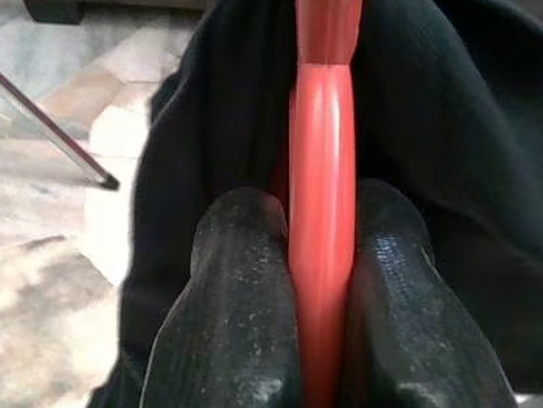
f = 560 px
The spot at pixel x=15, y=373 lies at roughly 845mm from the camera.
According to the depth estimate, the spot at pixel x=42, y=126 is 965mm from the camera.
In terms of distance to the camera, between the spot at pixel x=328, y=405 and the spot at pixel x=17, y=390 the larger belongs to the spot at pixel x=17, y=390.
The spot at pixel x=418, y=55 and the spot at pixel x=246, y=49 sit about 33mm from each other.
